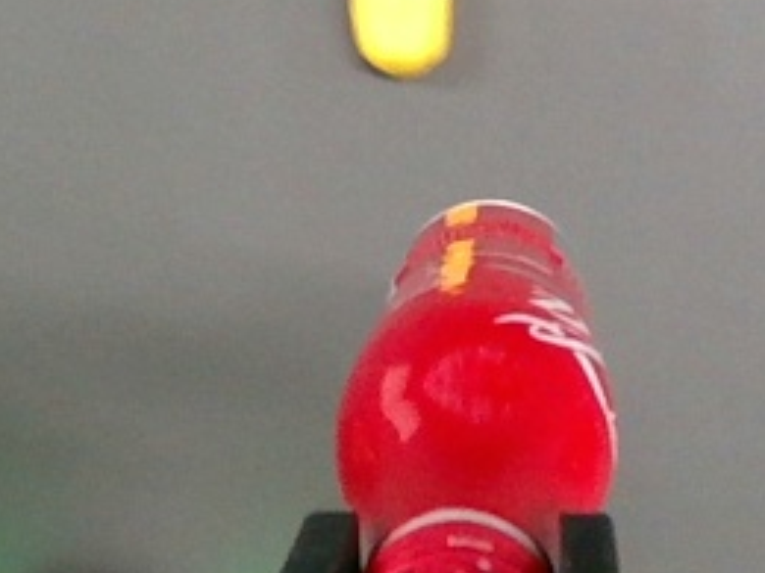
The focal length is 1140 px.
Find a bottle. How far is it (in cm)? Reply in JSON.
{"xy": [478, 424], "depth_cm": 17.1}
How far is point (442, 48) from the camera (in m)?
0.632
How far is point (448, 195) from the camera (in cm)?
67.0
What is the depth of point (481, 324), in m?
0.188
